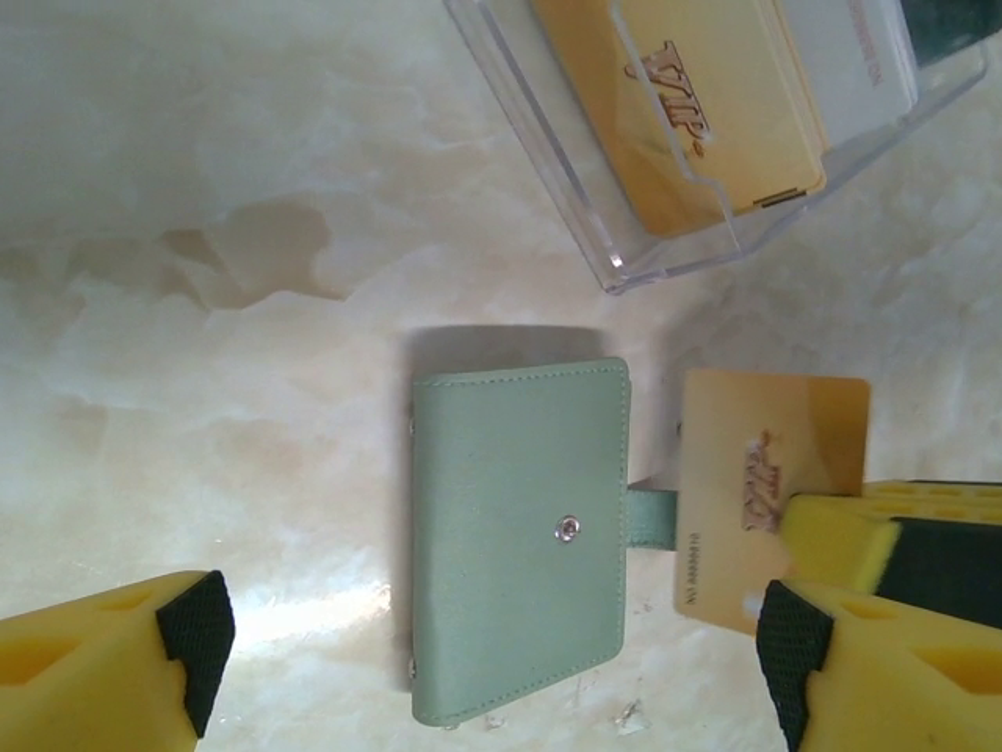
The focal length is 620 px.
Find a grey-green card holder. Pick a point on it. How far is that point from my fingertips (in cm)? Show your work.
Where the fingertips would meet: pixel (495, 606), depth ≈ 9.4 cm
Grey-green card holder: pixel (517, 533), depth ≈ 18.4 cm
Forward = object depth - fingertip depth = 18.4 - 9.4 = 9.0 cm
Right of the fingertips ≈ 0.7 cm
Down from the fingertips ≈ 1.1 cm
Distance = √(forward² + right² + down²) = √(9.0² + 0.7² + 1.1²) = 9.1 cm
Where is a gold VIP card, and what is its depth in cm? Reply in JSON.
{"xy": [689, 110], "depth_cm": 17.1}
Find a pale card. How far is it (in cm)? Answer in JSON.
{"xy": [854, 63], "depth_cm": 16.7}
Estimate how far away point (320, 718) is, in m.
0.18
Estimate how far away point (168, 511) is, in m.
0.16
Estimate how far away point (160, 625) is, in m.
0.08
